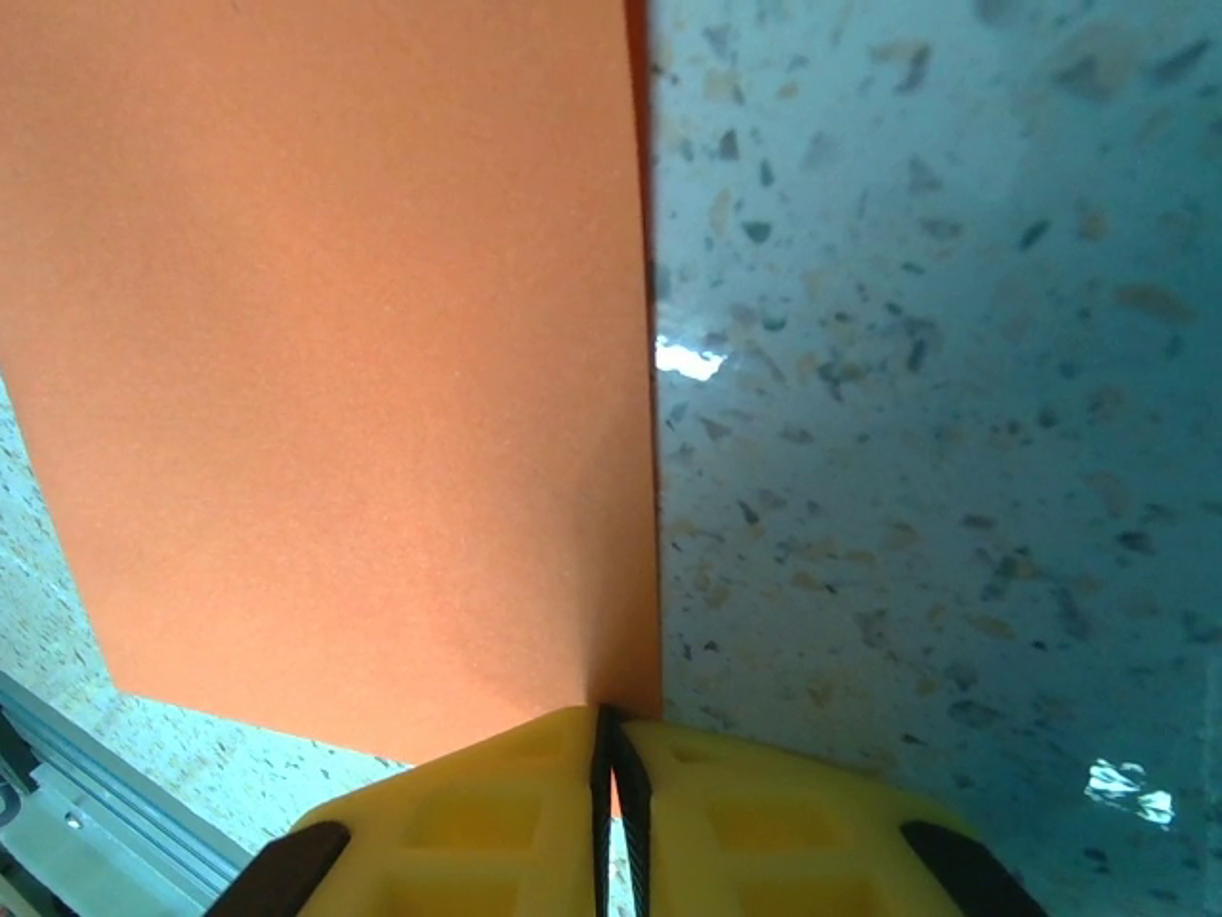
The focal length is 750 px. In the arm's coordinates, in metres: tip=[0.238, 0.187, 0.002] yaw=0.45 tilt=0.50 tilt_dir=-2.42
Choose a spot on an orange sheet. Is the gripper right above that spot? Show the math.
Orange sheet: at (325, 335)
Where the gripper would land: (624, 743)
Offset right in the picture ≈ -0.033 m
Offset up in the picture ≈ 0.049 m
Picture right, in the arm's axes = (cos(yaw), sin(yaw)) = (cos(0.45), sin(0.45)) = (0.900, 0.435)
Picture up, in the arm's axes = (-sin(yaw), cos(yaw)) = (-0.435, 0.900)
Move = offset right × picture right + offset up × picture up = -0.033 × (0.900, 0.435) + 0.049 × (-0.435, 0.900) = (-0.051, 0.030) m
Target = tip + move = (0.238, 0.187) + (-0.051, 0.030) = (0.187, 0.217) m
Length of the move = √((-0.051)² + 0.030²) = 0.059 m
Lined up (within 0.02 m)? 0.059 ≥ 0.02, so no
